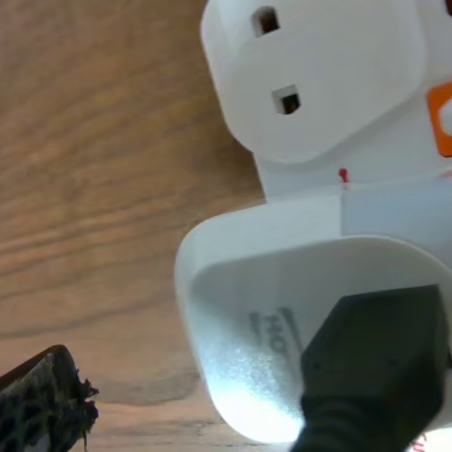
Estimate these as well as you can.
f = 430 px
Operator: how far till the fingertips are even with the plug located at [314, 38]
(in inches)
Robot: Around 1.2 inches.
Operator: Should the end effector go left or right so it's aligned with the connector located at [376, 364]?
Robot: Right.
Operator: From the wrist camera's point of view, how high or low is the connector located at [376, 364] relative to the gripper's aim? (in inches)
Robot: Up: 1.4 inches.
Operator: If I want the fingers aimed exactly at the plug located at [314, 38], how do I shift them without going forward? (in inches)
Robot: Right: 0.3 inches; up: 2.6 inches.
